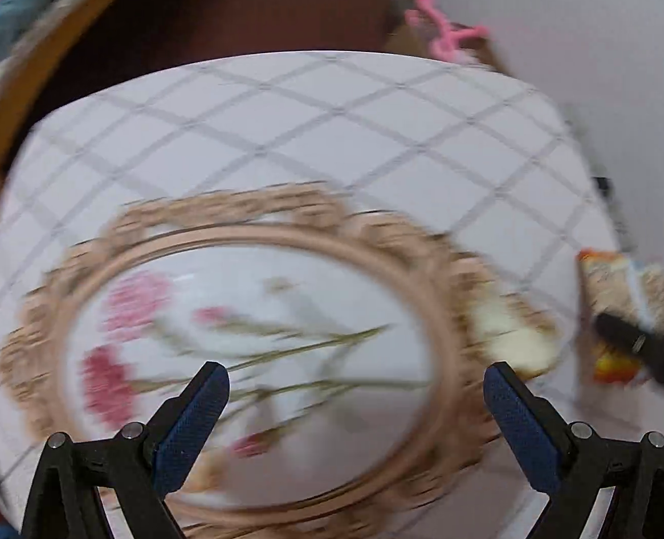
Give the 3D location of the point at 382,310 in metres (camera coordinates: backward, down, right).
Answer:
(-0.168, 0.022, 0.027)

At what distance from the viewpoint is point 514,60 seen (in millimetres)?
594

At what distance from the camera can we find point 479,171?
203 millimetres

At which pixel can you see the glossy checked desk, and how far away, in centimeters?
[353,132], 20.3 centimeters

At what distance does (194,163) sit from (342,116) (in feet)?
0.355

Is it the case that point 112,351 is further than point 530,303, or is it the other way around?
point 530,303

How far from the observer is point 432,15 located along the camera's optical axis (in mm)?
662

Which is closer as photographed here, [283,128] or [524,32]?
[283,128]

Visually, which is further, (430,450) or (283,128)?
(283,128)

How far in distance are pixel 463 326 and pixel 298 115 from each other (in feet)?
0.589

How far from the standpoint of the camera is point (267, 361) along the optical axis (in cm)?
15.5

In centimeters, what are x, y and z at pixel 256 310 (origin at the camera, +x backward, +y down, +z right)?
(-16.2, 2.2, -4.0)

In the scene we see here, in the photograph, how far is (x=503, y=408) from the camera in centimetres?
8.7

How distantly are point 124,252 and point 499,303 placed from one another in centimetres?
23.7

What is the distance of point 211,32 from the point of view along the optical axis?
858 millimetres

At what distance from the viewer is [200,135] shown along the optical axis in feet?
0.635

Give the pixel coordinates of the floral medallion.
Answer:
(251, 356)

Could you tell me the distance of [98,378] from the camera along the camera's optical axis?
0.462 ft

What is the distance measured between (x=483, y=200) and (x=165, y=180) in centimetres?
21.7
